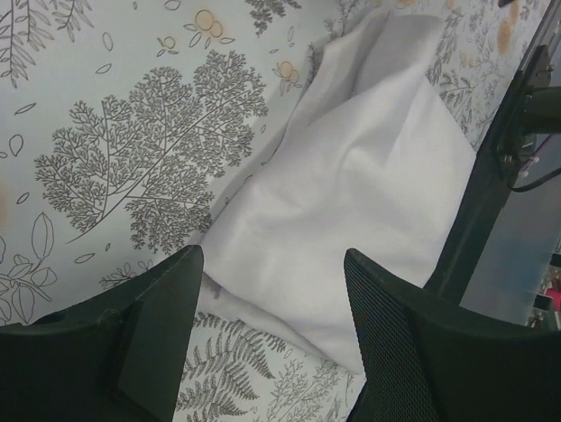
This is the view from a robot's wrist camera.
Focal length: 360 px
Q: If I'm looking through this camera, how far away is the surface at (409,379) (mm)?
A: 77 mm
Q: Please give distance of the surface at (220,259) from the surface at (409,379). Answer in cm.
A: 12.3 cm
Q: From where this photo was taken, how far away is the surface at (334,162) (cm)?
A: 19.2 cm
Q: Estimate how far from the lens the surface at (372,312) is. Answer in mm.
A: 106 mm
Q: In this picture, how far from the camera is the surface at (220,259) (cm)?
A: 18.4 cm
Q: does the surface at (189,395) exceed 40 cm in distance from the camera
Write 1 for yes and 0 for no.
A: 0
